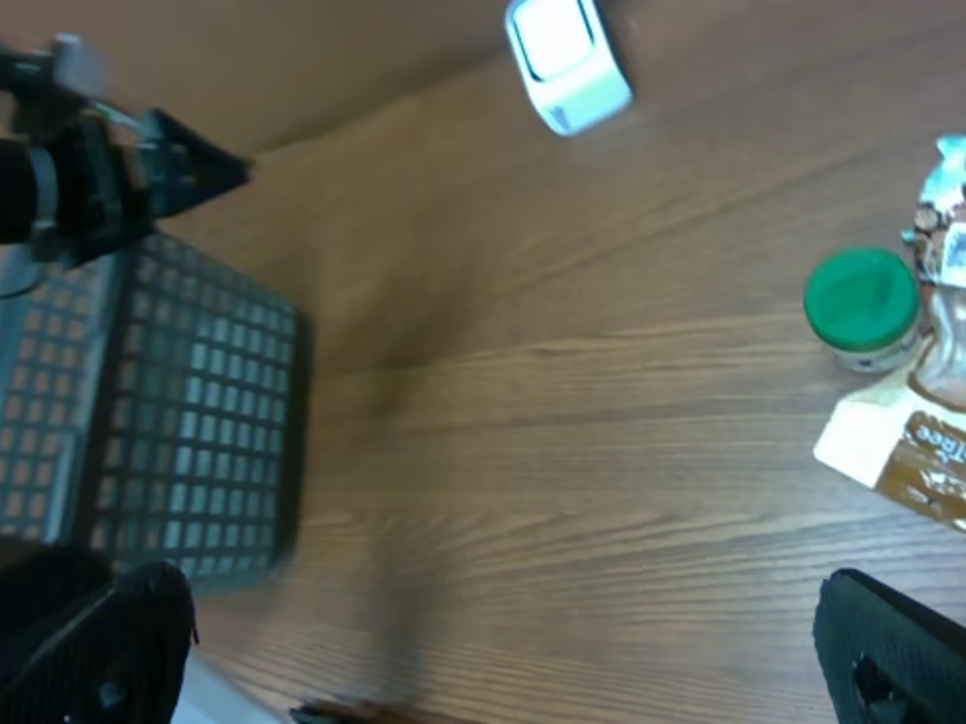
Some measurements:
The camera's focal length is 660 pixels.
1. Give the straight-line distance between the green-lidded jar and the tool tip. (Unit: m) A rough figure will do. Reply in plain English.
Right now, the green-lidded jar is 0.39 metres from the gripper tips.
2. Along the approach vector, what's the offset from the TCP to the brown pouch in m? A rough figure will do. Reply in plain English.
Ignoring sideways offset, the brown pouch is ahead of the fingertips along the approach axis by 0.27 metres.
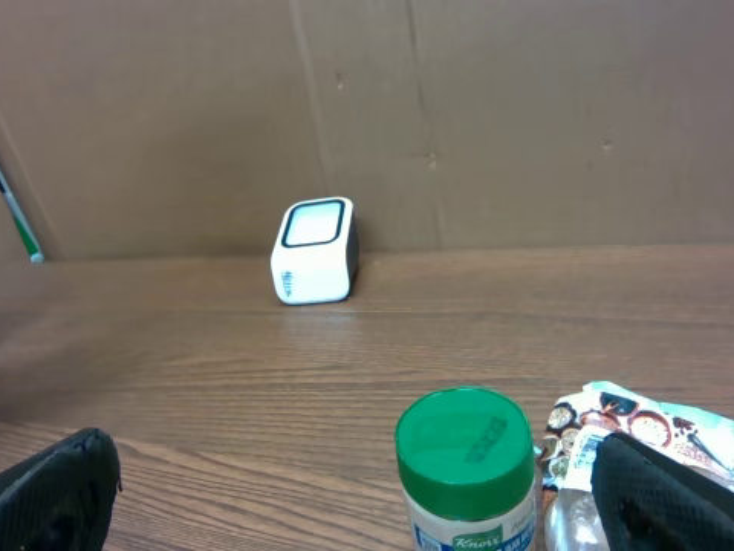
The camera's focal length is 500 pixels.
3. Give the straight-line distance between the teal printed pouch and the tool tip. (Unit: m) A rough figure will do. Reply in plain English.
Right now, the teal printed pouch is 0.23 metres from the gripper tips.
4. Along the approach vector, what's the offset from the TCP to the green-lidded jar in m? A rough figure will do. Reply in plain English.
Ignoring sideways offset, the green-lidded jar is ahead of the fingertips along the approach axis by 0.09 metres.
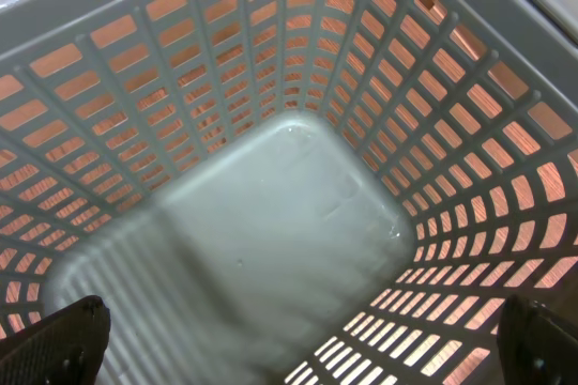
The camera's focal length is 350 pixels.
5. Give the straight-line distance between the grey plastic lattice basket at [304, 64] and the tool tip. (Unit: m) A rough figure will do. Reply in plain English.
Right now, the grey plastic lattice basket at [304, 64] is 0.29 metres from the gripper tips.
